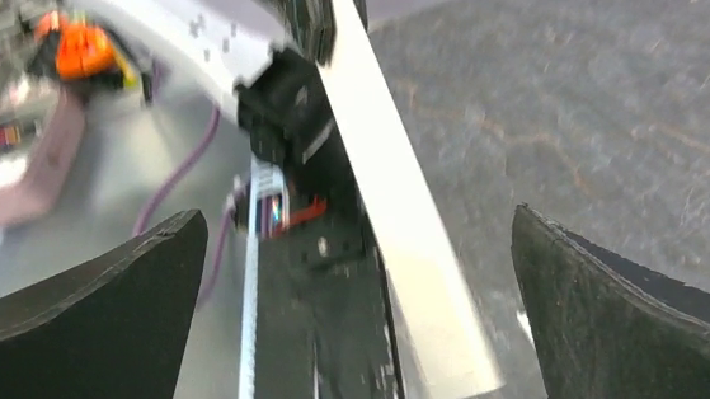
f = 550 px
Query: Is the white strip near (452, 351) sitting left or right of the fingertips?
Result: Right
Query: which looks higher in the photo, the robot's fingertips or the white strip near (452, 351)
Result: The robot's fingertips
